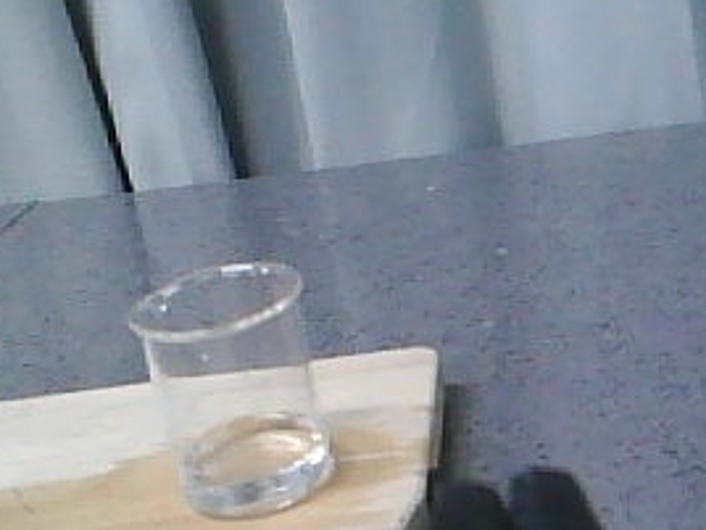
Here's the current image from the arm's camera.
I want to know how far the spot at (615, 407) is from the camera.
Looks like 0.431 meters.
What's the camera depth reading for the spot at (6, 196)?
Depth: 0.808 meters.
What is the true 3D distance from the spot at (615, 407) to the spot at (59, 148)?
Estimated: 0.461 meters.
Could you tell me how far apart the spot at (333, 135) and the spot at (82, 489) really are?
Close to 0.384 meters.
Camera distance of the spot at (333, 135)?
Approximately 0.763 meters.
